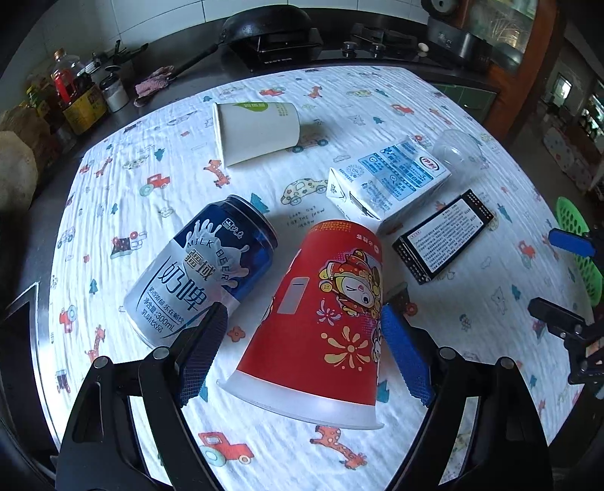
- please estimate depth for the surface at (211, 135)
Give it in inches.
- 10.7 inches.
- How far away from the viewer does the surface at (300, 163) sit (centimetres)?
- 24.1 centimetres.
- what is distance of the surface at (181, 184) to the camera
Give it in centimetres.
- 23.3 centimetres.
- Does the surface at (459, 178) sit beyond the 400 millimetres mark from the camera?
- No.
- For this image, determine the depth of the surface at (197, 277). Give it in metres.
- 0.123 metres.
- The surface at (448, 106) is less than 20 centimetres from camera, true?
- No.
